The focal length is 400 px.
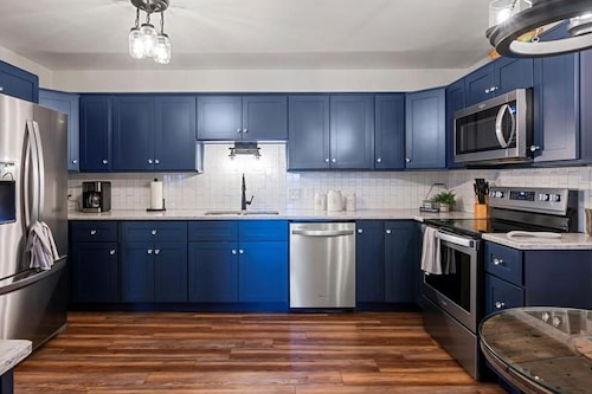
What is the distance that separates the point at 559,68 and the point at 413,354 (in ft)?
6.63

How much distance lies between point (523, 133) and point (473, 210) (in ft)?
5.14

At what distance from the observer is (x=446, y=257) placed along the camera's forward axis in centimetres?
294

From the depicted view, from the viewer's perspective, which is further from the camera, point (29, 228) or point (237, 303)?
point (237, 303)

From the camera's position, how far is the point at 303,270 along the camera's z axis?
369 cm

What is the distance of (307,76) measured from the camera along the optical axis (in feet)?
13.6

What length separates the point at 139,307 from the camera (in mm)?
3751

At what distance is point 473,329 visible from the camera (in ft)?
8.35

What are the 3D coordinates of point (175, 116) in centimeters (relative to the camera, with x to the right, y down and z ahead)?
(-120, -80, 395)

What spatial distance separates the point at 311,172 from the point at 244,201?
2.54 feet

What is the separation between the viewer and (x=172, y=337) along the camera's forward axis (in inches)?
123

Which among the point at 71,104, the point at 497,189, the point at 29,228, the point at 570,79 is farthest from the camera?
the point at 71,104

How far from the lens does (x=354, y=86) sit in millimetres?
4189

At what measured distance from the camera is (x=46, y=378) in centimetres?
249

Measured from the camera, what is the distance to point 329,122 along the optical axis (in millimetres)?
4017

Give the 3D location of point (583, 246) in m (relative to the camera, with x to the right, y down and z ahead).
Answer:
(1.51, 0.26, 2.17)

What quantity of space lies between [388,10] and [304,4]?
581 millimetres

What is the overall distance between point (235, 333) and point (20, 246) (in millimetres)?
1649

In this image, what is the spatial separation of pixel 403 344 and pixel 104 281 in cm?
263

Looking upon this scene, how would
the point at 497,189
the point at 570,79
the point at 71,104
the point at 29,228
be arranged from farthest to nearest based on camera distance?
the point at 71,104, the point at 497,189, the point at 29,228, the point at 570,79

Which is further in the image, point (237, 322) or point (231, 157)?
point (231, 157)

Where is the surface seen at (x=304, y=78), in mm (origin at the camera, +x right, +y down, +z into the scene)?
(89, -1237, 4154)

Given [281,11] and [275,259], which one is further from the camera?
[275,259]
